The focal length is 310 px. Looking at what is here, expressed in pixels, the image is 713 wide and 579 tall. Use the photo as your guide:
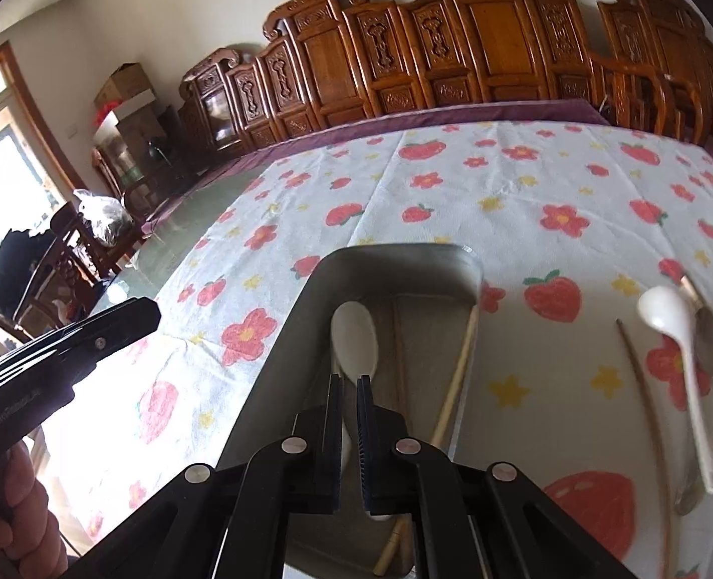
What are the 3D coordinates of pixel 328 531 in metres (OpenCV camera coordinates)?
(-0.016, 0.145, 0.143)

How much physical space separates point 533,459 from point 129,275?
2.611 feet

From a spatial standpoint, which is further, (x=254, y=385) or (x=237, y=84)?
(x=237, y=84)

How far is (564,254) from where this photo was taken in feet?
0.74

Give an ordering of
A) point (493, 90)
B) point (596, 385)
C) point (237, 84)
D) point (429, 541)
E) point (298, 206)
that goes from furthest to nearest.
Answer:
point (237, 84) > point (493, 90) > point (298, 206) > point (596, 385) > point (429, 541)

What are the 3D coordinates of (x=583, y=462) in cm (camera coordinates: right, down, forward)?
(13.3, 9.6, 12.1)

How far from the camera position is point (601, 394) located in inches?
5.60

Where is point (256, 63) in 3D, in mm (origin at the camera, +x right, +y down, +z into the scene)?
(-463, -1100, 1135)

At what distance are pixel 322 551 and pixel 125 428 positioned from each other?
0.28 meters

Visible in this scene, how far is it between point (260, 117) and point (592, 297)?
1561 mm

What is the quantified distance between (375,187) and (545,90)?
95.1 centimetres

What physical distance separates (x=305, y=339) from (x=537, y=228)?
0.24 metres

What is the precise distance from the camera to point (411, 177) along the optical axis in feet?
1.32

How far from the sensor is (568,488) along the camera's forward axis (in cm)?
11.5

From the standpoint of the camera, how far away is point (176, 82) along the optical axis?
1312mm

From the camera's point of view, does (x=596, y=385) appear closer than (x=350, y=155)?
Yes

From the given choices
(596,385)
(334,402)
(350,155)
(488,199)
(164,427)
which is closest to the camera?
(334,402)

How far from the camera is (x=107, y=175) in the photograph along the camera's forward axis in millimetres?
1306

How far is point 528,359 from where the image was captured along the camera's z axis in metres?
0.18

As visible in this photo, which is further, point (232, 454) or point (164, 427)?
point (164, 427)

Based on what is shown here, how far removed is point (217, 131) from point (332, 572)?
1.86 m

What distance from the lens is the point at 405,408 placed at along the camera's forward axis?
0.19 meters

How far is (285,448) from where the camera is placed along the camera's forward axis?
0.242ft
